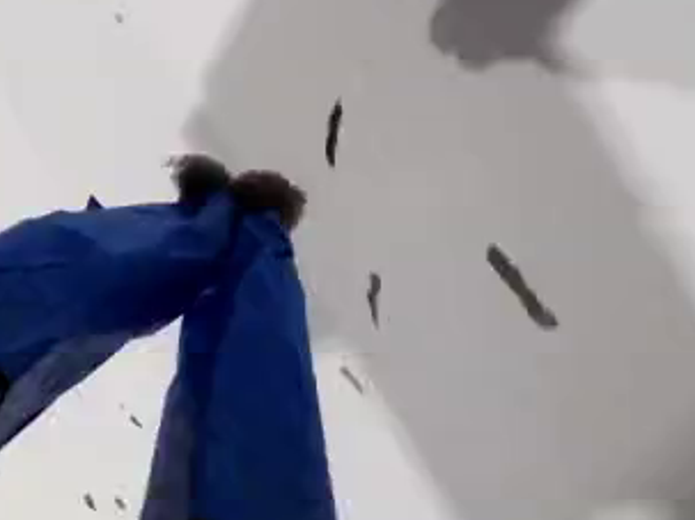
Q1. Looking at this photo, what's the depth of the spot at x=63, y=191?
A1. about 22.5 cm

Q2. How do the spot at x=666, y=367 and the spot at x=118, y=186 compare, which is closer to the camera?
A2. the spot at x=666, y=367

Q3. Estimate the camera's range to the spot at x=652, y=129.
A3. about 17.6 cm

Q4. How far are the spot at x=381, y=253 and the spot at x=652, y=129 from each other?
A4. about 4.9 cm

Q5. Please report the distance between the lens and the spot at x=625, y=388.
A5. about 18.9 cm

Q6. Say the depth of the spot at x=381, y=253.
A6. about 19.9 cm

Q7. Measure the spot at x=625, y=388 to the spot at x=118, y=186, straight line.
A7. about 10.0 cm

